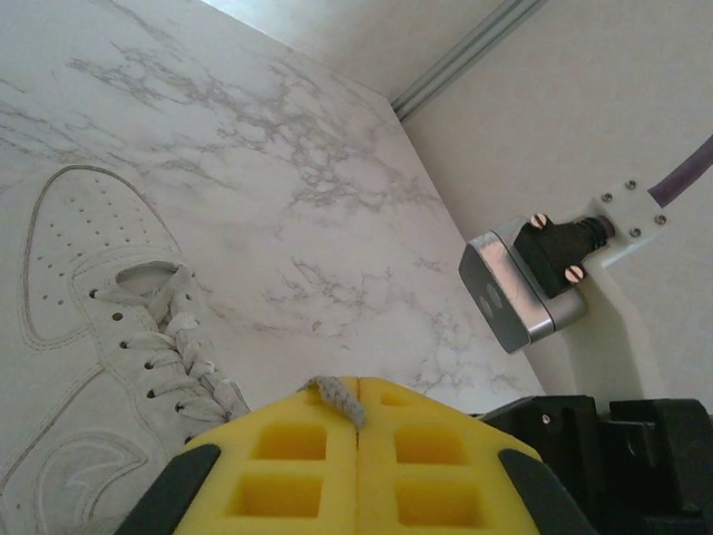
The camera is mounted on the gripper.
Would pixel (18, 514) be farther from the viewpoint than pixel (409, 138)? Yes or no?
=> no
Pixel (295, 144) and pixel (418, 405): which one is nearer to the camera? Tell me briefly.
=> Should be pixel (418, 405).
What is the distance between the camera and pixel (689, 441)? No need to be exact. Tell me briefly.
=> Looks like 93 mm.
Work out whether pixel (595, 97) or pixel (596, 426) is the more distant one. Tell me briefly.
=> Probably pixel (595, 97).
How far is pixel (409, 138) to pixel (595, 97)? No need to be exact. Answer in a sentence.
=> It comes to 317 mm.
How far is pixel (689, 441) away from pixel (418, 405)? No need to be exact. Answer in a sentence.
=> I'd say 64 mm.
